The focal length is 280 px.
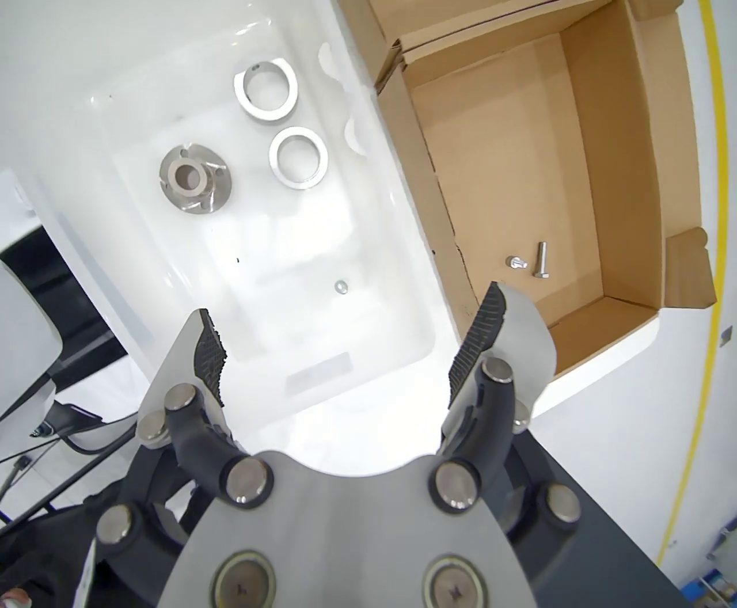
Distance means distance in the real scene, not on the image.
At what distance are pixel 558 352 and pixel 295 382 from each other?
0.29m

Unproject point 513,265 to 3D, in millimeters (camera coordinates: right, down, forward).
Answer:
(178, -32, 296)

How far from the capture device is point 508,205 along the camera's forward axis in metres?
0.28

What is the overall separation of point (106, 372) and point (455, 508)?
79.6 centimetres

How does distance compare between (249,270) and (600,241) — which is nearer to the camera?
(249,270)

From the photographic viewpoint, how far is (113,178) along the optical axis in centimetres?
22.6

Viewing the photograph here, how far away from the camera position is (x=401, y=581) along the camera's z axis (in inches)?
1.74

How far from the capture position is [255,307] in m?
0.28

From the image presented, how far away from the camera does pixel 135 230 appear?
0.24m

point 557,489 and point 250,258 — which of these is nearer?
point 557,489

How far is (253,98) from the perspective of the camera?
0.22 meters

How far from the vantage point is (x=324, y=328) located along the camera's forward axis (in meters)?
0.29

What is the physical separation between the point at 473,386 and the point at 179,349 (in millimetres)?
97

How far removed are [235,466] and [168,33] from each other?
30.4 cm

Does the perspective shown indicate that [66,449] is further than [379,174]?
Yes

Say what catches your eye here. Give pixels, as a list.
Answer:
- clear plastic tray (300, 240)

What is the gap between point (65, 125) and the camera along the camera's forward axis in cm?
20.9

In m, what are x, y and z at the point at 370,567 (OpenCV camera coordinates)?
(0.003, 0.048, 0.046)
